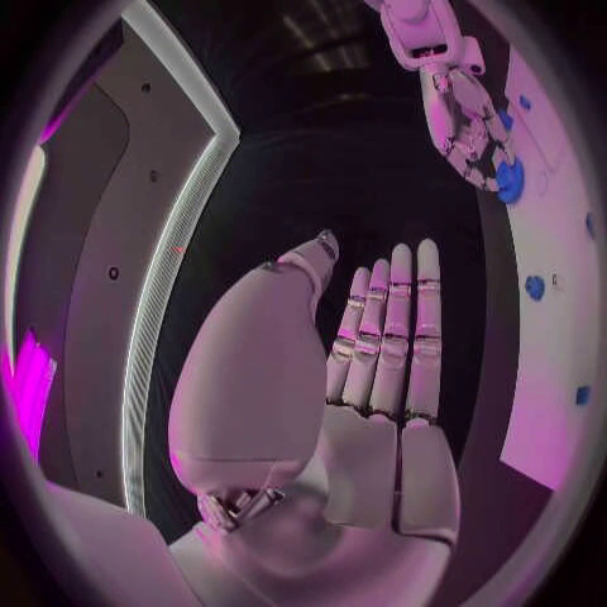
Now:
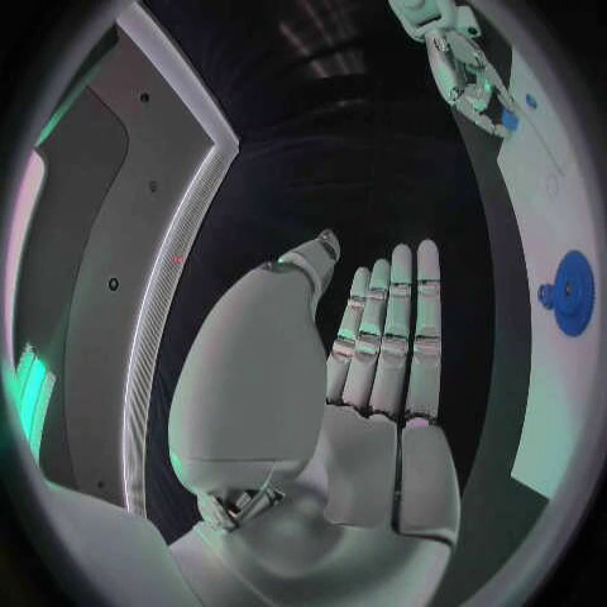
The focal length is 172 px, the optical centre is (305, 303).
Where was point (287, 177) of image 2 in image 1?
[288, 169]
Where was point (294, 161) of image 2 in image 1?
[295, 153]
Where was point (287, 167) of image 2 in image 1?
[288, 159]
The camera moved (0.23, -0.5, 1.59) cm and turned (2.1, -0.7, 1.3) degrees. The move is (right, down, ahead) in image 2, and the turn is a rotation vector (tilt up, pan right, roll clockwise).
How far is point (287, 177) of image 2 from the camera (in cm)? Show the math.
Match in image 1: (288, 169)
Lens distortion: too large to triangulate
Depth by eye ≈ 90.1 cm
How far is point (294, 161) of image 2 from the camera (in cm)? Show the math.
Match in image 1: (295, 153)
Lens distortion: too large to triangulate
Depth by eye ≈ 92.3 cm
